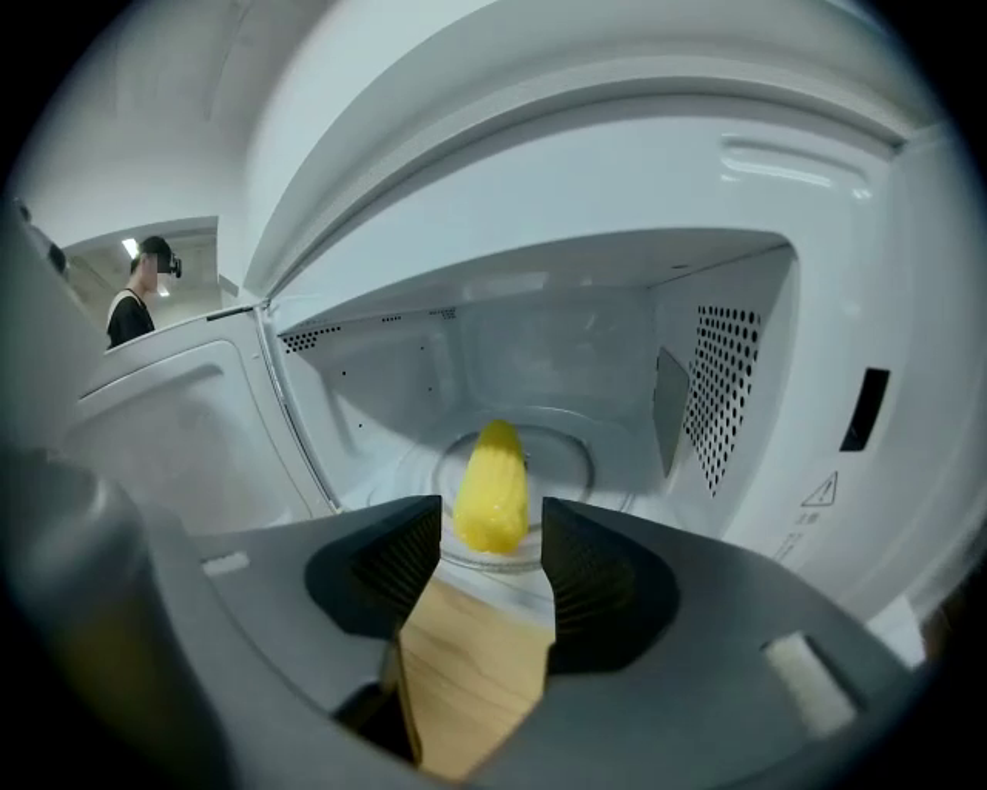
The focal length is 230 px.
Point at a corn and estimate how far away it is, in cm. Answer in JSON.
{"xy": [491, 503], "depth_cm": 14.1}
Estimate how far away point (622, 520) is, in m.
0.065
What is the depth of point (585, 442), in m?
0.262
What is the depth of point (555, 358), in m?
0.318
